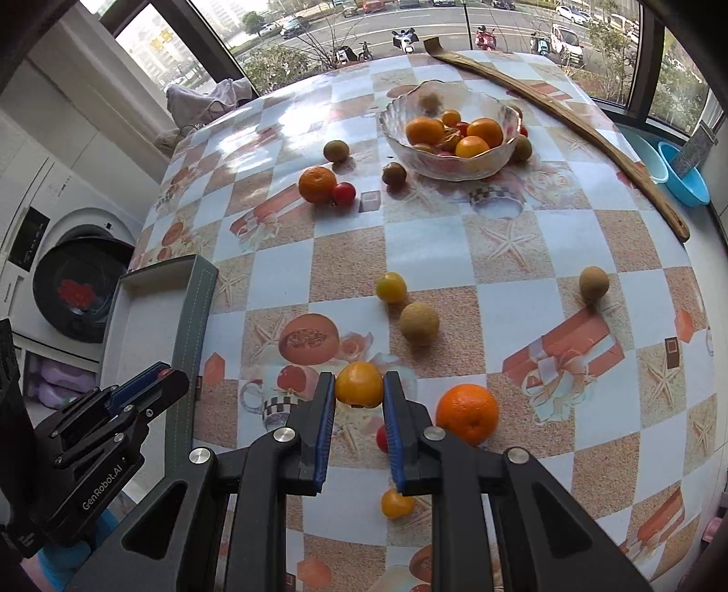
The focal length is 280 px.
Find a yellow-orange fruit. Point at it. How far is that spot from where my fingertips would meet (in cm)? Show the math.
Where the fingertips would meet: pixel (359, 388), depth: about 12.9 cm
Yellow-orange fruit: pixel (360, 384), depth: about 10.8 cm
Forward = object depth - fingertip depth = 10.8 - 12.9 = -2.1 cm
Right of the fingertips: about 0.0 cm
Down from the fingertips: about -0.8 cm
Straight-line distance = sqrt(forward^2 + right^2 + down^2) = sqrt((-2.1)^2 + 0.0^2 + (-0.8)^2) = 2.2 cm
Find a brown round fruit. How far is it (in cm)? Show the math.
Position in the image: (419, 324)
Opposite edges: (403, 308), (435, 340)
Size in pixels = sqrt((435 - 403)^2 + (340 - 308)^2) = 45 px
Actual size: about 2.9 cm
Depth = focal length * actual size / size in pixels = 280 * 2.9 / 45 = 18.0 cm
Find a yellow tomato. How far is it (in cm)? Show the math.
Position in the image: (390, 288)
Opposite edges: (381, 300), (402, 278)
Size in pixels = sqrt((402 - 381)^2 + (300 - 278)^2) = 30 px
Actual size: about 2.1 cm
Depth = focal length * actual size / size in pixels = 280 * 2.1 / 30 = 19.6 cm
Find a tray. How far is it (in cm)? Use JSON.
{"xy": [191, 328], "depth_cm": 23.8}
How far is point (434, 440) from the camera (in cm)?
7.2
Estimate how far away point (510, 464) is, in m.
0.06
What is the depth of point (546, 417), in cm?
14.6
